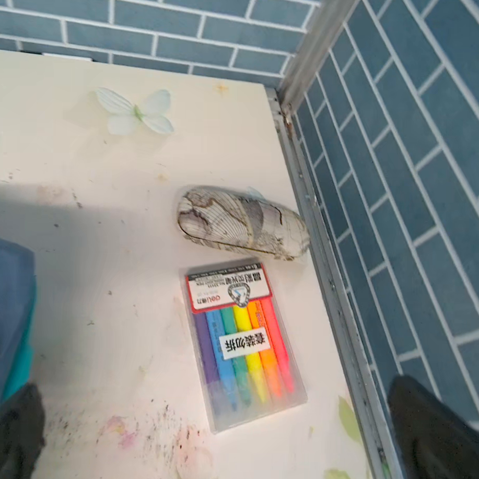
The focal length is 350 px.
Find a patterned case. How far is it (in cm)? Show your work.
Location: (239, 221)
Edge pixels: (177, 209), (309, 237)
Apparent size = √((309 - 177)² + (237 - 209)²) = 135 px
Actual size ≈ 16.2 cm
Depth = focal length · actual size / apparent size = 350 · 16.2 / 135 = 42.0 cm
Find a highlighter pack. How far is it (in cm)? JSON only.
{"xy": [241, 339], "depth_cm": 35.6}
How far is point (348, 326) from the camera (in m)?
0.43
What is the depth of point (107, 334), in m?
0.34
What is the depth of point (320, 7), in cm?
50.7
